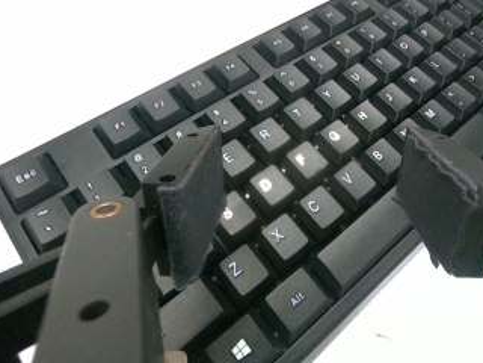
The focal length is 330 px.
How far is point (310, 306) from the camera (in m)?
0.11
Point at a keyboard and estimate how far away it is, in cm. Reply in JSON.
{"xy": [459, 68], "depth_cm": 17.4}
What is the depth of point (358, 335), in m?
0.13
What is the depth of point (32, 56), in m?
0.17
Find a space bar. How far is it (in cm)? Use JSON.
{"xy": [355, 251], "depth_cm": 12.2}
